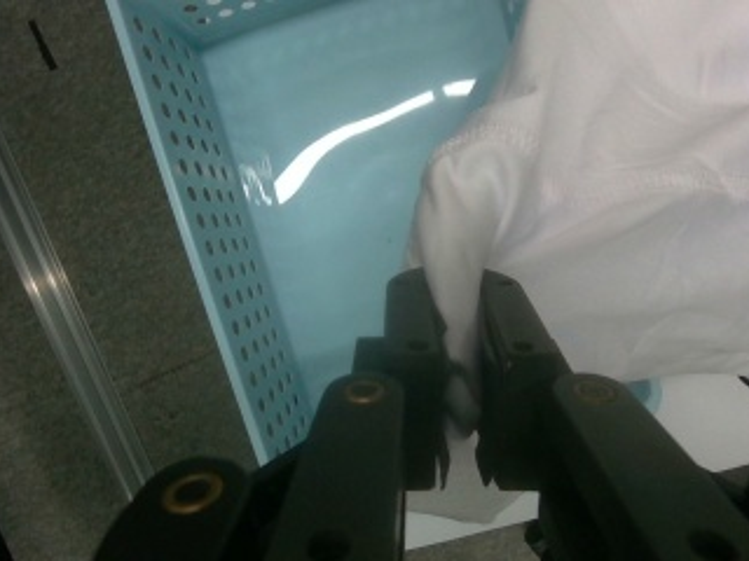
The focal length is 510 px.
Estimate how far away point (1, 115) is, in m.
1.023
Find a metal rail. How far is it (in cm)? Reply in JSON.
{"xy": [45, 284], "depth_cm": 104.5}
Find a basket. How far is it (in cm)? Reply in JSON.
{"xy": [221, 234], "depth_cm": 28.6}
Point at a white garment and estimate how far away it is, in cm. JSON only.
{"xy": [677, 176], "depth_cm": 14.8}
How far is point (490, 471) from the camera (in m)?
0.082
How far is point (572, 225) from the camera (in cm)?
13.3
